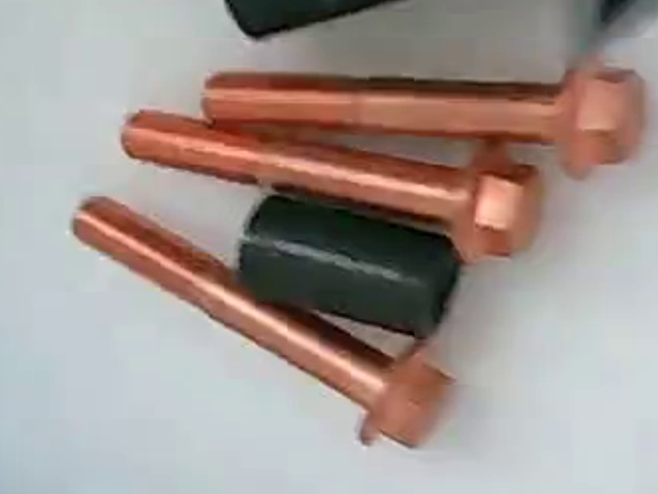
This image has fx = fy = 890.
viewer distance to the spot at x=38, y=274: 298 millimetres
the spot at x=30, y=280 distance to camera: 297 millimetres
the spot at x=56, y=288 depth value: 299 millimetres
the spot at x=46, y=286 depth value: 298 millimetres
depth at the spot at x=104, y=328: 301 millimetres
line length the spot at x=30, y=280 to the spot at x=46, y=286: 6 millimetres
